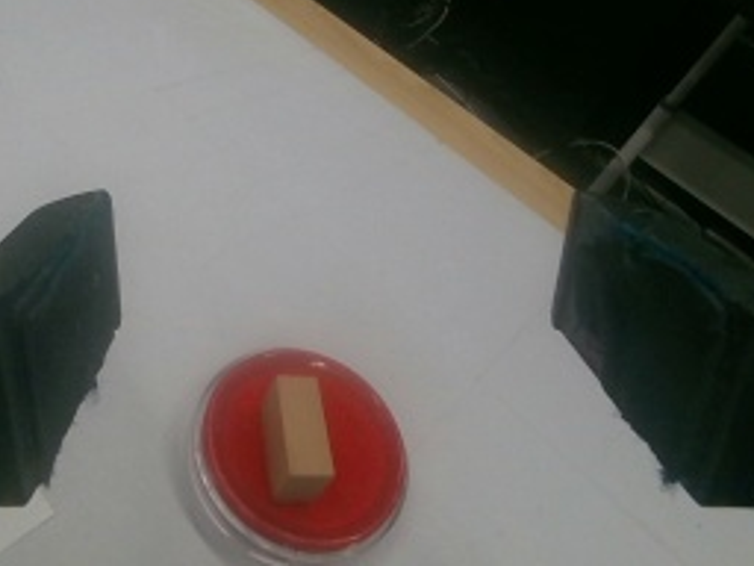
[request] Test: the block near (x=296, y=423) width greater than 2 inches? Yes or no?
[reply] no
